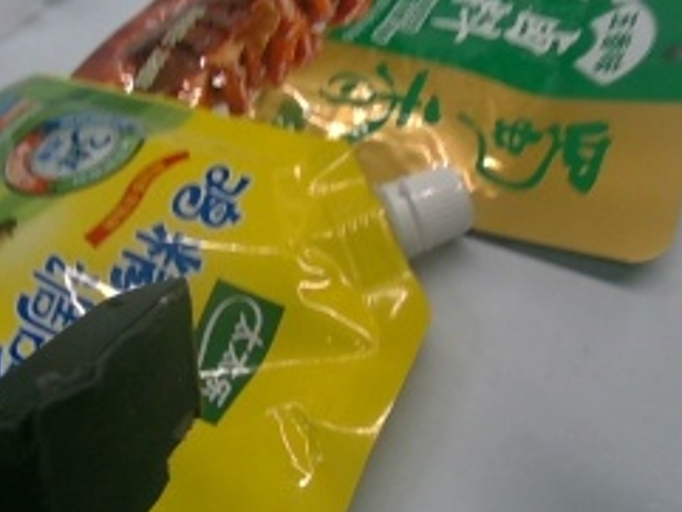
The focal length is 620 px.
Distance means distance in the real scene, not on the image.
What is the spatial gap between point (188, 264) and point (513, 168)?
9.7cm

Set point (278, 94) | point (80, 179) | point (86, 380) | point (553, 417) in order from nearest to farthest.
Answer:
1. point (86, 380)
2. point (553, 417)
3. point (80, 179)
4. point (278, 94)

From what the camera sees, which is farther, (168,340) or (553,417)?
(553,417)

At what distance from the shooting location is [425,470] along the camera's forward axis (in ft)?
0.464

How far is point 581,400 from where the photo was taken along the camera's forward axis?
5.60 inches

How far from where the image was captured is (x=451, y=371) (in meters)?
0.154

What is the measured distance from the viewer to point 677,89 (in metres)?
0.176

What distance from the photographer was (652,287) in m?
0.155

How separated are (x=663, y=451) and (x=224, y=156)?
0.140 metres

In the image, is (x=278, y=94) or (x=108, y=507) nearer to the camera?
(x=108, y=507)

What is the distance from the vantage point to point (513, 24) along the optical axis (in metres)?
0.217

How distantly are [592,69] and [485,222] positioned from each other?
69mm

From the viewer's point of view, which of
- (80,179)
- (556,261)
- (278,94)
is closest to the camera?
(556,261)

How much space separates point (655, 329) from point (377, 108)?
0.365ft

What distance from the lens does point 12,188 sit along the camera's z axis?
189 mm

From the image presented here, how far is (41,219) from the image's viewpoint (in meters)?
0.178

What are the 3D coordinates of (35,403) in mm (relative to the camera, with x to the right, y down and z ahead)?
(-29, 14, 63)

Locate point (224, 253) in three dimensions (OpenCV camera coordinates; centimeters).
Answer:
(-2.9, -0.1, 16.1)

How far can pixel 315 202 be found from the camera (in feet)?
0.552

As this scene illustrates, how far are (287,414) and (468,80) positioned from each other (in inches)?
4.99

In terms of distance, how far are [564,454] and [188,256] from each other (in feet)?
0.341

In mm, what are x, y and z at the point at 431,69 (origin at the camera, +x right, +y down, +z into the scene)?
(31, -64, 210)

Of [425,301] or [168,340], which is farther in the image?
[425,301]
